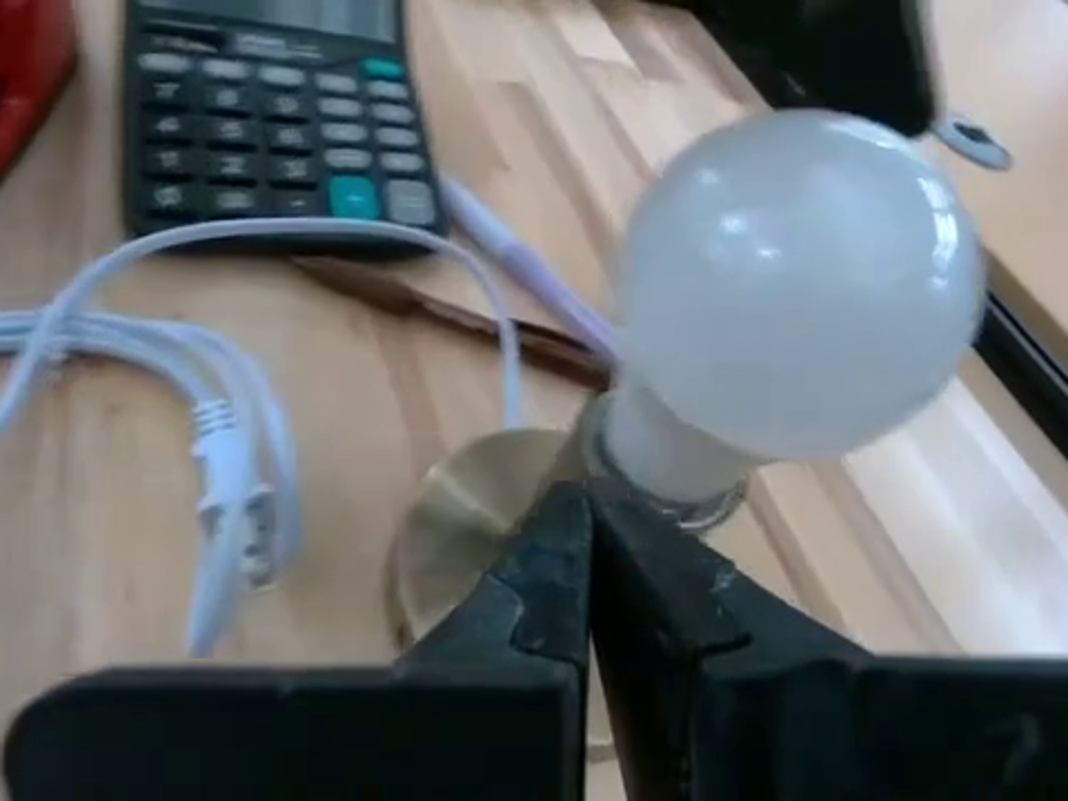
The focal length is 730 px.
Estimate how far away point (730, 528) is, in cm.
25.5
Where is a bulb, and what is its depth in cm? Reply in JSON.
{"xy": [804, 270], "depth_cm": 11.1}
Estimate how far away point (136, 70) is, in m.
0.274
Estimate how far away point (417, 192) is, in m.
0.289
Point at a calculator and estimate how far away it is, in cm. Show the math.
Location: (270, 125)
Opposite edges: (125, 117), (421, 117)
Size in pixels = 421 - 125 = 296 px
Actual size ≈ 11.5 cm
Distance from the camera = focal length × actual size / size in pixels = 730 × 11.5 / 296 = 28.4 cm
